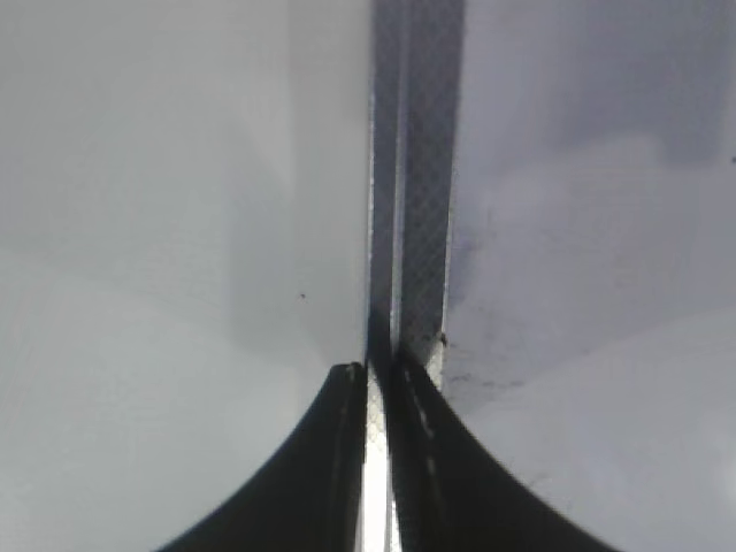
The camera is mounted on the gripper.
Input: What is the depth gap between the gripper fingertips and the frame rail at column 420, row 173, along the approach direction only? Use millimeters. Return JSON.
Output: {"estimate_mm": 23}
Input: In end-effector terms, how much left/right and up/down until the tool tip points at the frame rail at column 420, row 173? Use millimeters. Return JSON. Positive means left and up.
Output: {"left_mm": -9, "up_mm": 49}
